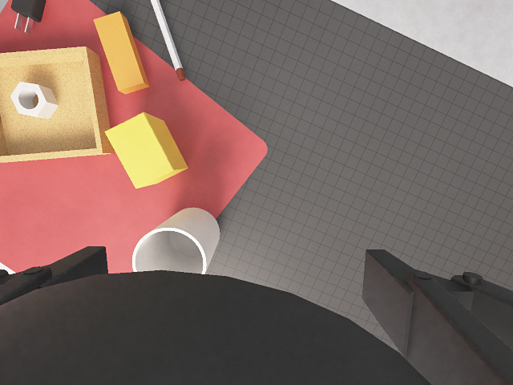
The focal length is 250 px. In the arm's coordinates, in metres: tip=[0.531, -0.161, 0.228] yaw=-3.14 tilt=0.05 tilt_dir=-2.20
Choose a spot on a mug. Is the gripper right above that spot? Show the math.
Mug: at (178, 245)
Going straight down, the gripper lands at: (247, 193)
Gap right in the picture ≈ -0.099 m
Gap up in the picture ≈ -0.075 m
Picture right, in the arm's axes = (cos(yaw), sin(yaw)) = (cos(-3.14), sin(-3.14)) = (-1.000, -0.002)
Picture up, in the arm's axes = (-sin(yaw), cos(yaw)) = (0.002, -1.000)
Move = gap right · picture right + gap up · picture up = -0.099 · (-1.000, -0.002) + (-0.075) · (0.002, -1.000) = (0.099, 0.075) m
Goal = tip + move = (0.531, -0.161) + (0.099, 0.075) = (0.630, -0.086) m
Length of the move = √(0.099² + 0.075²) = 0.124 m
Lined up (within 0.02 m)? 0.124 ≥ 0.02, so no
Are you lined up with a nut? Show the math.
Nut: at (26, 100)
Going straight down, the gripper lands at: (247, 193)
Gap right in the picture ≈ -0.285 m
Gap up in the picture ≈ 0.120 m
Picture right, in the arm's axes = (cos(yaw), sin(yaw)) = (cos(-3.14), sin(-3.14)) = (-1.000, -0.002)
Picture up, in the arm's axes = (-sin(yaw), cos(yaw)) = (0.002, -1.000)
Move = gap right · picture right + gap up · picture up = -0.285 · (-1.000, -0.002) + 0.120 · (0.002, -1.000) = (0.285, -0.119) m
Goal = tip + move = (0.531, -0.161) + (0.285, -0.119) = (0.816, -0.280) m
Length of the move = √(0.285² + (-0.119)²) = 0.309 m
Lined up (within 0.02 m)? 0.309 ≥ 0.02, so no
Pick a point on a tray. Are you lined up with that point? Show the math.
Tray: at (68, 113)
Going straight down, the gripper lands at: (247, 193)
Gap right in the picture ≈ -0.239 m
Gap up in the picture ≈ 0.106 m
Picture right, in the arm's axes = (cos(yaw), sin(yaw)) = (cos(-3.14), sin(-3.14)) = (-1.000, -0.002)
Picture up, in the arm's axes = (-sin(yaw), cos(yaw)) = (0.002, -1.000)
Move = gap right · picture right + gap up · picture up = -0.239 · (-1.000, -0.002) + 0.106 · (0.002, -1.000) = (0.239, -0.106) m
Goal = tip + move = (0.531, -0.161) + (0.239, -0.106) = (0.770, -0.267) m
Length of the move = √(0.239² + (-0.106)²) = 0.261 m
Lined up (within 0.02 m)? 0.261 ≥ 0.02, so no
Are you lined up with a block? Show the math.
Block: at (146, 149)
Going straight down, the gripper lands at: (247, 193)
Gap right in the picture ≈ -0.112 m
Gap up in the picture ≈ 0.057 m
Picture right, in the arm's axes = (cos(yaw), sin(yaw)) = (cos(-3.14), sin(-3.14)) = (-1.000, -0.002)
Picture up, in the arm's axes = (-sin(yaw), cos(yaw)) = (0.002, -1.000)
Move = gap right · picture right + gap up · picture up = -0.112 · (-1.000, -0.002) + 0.057 · (0.002, -1.000) = (0.112, -0.057) m
Goal = tip + move = (0.531, -0.161) + (0.112, -0.057) = (0.643, -0.218) m
Length of the move = √(0.112² + (-0.057)²) = 0.126 m
Lined up (within 0.02 m)? 0.126 ≥ 0.02, so no
